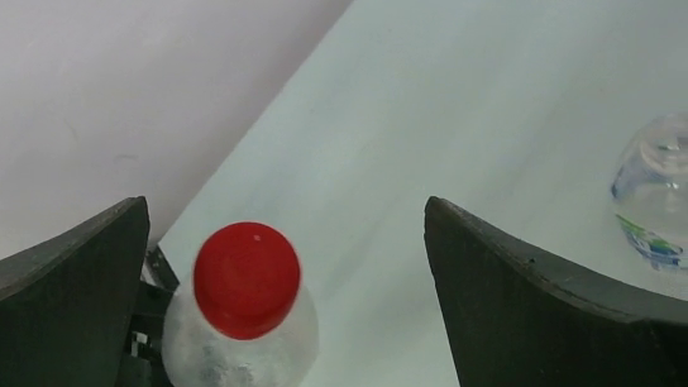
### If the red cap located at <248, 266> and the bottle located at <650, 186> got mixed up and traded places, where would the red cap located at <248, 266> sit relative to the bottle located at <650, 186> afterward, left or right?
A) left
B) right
B

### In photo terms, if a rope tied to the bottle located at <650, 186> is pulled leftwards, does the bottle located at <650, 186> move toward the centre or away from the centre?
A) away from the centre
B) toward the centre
B

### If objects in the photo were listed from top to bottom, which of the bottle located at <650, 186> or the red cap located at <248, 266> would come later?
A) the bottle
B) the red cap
B

